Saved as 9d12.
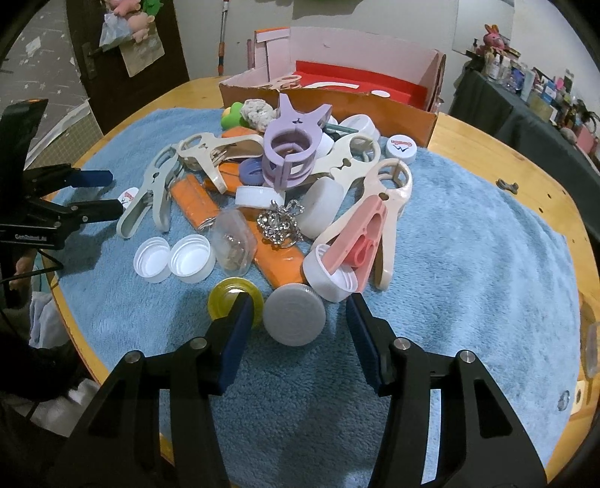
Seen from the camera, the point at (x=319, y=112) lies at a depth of 16.6 centimetres.
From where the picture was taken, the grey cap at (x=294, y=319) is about 10.6 centimetres away.
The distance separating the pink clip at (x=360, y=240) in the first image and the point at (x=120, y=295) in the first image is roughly 17.1 centimetres.
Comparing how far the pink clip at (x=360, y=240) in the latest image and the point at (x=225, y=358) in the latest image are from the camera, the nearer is the point at (x=225, y=358) in the latest image.
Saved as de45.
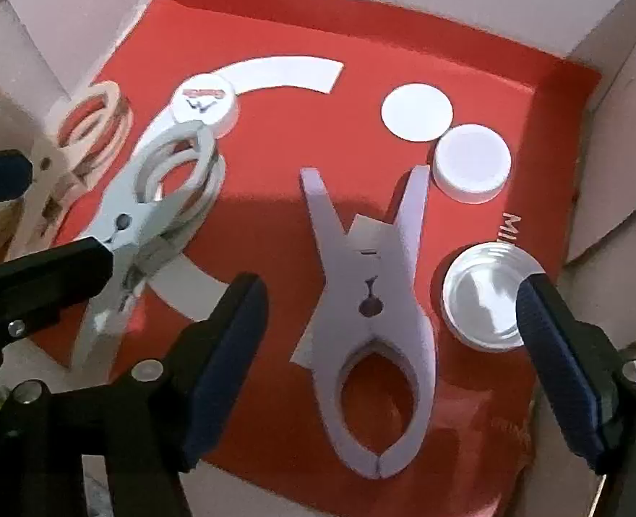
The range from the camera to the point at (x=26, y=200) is 16.9 centimetres.
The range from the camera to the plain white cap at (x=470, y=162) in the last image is 16.2 centimetres.
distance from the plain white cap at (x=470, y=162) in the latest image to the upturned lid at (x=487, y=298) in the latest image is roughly 5.4 centimetres
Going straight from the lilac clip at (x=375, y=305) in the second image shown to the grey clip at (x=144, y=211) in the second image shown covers 9.1 centimetres.
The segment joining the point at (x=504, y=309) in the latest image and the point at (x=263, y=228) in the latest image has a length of 9.6 centimetres.
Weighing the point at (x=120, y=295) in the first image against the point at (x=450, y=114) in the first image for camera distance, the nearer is the point at (x=120, y=295) in the first image.
